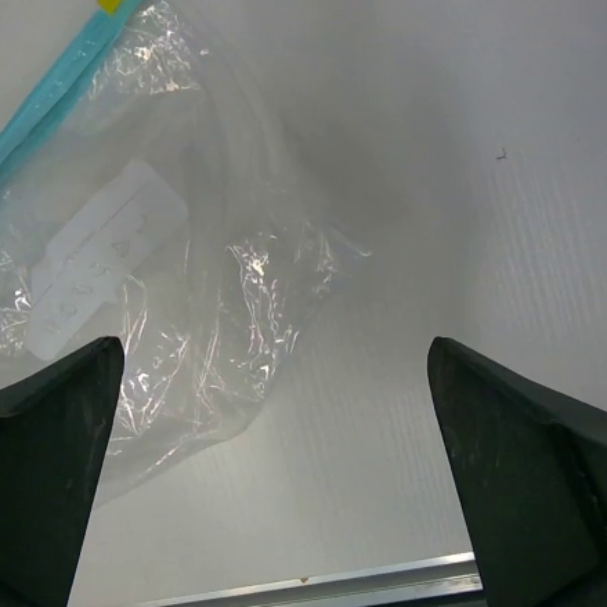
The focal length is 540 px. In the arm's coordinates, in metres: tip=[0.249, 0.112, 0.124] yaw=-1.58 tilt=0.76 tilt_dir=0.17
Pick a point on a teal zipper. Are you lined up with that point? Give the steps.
Teal zipper: at (35, 122)
Where the gripper would land if lowered straight down: (317, 292)
Error right in the picture ≈ -0.136 m
Error up in the picture ≈ 0.083 m
Picture right, in the arm's axes = (cos(yaw), sin(yaw)) = (cos(-1.58), sin(-1.58)) = (-0.009, -1.000)
Picture up, in the arm's axes = (-sin(yaw), cos(yaw)) = (1.000, -0.009)
Move = error right × picture right + error up × picture up = -0.136 × (-0.009, -1.000) + 0.083 × (1.000, -0.009) = (0.084, 0.135) m
New position = tip + move = (0.249, 0.112) + (0.084, 0.135) = (0.333, 0.247) m
Length of the move = √(0.084² + 0.135²) = 0.159 m
Lined up (within 0.02 m)? 0.159 ≥ 0.02, so no
